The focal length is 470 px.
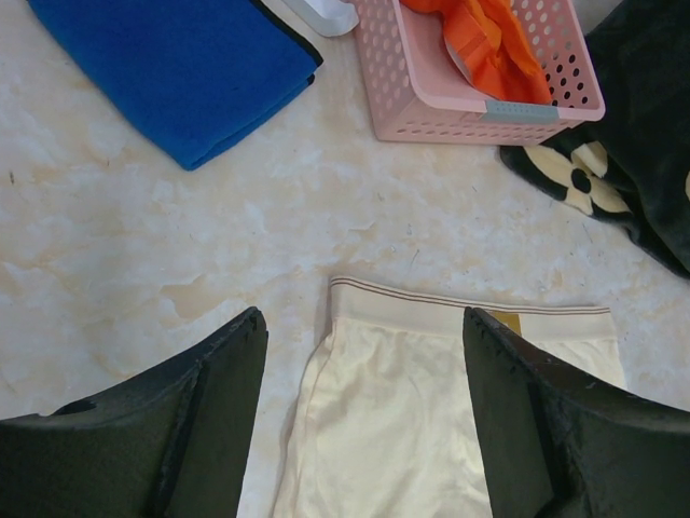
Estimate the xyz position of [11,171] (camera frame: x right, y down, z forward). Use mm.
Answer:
(-212, -56, 303)

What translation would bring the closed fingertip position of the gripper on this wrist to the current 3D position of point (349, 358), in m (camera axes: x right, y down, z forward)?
(-0.002, 0.056, 0.205)

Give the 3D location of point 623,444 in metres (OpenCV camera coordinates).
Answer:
(0.033, 0.022, 0.054)

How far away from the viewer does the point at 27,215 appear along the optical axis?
30.0cm

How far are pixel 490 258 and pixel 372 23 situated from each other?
0.233 meters

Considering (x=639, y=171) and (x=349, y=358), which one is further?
(x=639, y=171)

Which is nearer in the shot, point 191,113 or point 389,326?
point 191,113

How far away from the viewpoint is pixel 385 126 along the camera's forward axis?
393 mm

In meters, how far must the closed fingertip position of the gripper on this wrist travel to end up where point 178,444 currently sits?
0.077

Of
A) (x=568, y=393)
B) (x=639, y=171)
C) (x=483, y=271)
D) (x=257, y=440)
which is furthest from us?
(x=639, y=171)

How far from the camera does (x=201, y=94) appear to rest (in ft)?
1.131

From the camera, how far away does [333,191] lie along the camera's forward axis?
0.388 metres

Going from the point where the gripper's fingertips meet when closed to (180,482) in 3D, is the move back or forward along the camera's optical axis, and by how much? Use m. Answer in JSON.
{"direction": "back", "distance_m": 0.066}

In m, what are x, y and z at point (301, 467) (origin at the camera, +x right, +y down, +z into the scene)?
(-0.030, 0.144, 0.323)

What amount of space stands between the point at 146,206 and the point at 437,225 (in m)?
0.241

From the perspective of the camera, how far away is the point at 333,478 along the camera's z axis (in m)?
0.329

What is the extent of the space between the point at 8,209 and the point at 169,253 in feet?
0.321

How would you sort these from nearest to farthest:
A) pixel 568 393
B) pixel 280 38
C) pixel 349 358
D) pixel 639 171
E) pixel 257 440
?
pixel 568 393
pixel 257 440
pixel 349 358
pixel 280 38
pixel 639 171

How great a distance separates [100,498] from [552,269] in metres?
0.470

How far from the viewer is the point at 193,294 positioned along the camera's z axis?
0.327 meters

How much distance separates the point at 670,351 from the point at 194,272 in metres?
0.510

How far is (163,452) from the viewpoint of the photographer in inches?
3.03

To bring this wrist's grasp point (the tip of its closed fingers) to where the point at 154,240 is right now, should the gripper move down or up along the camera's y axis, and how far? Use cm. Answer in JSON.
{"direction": "up", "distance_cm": 3.2}

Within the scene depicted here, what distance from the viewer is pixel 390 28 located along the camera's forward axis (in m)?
0.362

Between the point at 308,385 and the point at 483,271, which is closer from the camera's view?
the point at 308,385

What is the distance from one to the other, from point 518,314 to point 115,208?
344 mm

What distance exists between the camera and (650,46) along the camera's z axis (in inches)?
17.86
